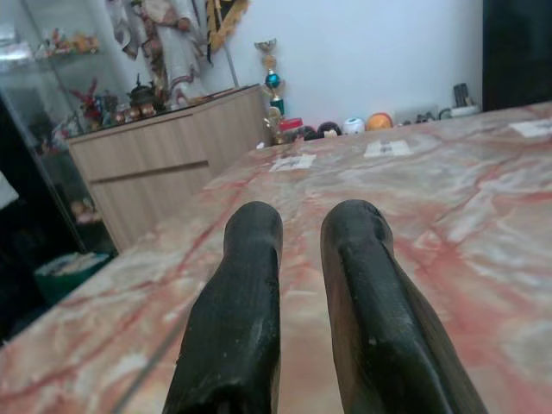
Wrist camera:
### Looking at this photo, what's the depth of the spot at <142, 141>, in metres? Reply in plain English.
The spot at <142, 141> is at a depth of 1.179 metres.

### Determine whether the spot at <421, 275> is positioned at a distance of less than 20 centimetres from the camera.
no

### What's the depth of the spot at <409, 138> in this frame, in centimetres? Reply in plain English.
Measured from the camera, the spot at <409, 138> is 81.3 centimetres away.

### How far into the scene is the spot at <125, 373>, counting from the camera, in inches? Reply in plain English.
The distance from the camera to the spot at <125, 373> is 12.4 inches.

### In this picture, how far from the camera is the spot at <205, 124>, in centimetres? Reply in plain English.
The estimated depth of the spot at <205, 124> from the camera is 112.3 centimetres.

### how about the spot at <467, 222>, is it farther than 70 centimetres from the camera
no

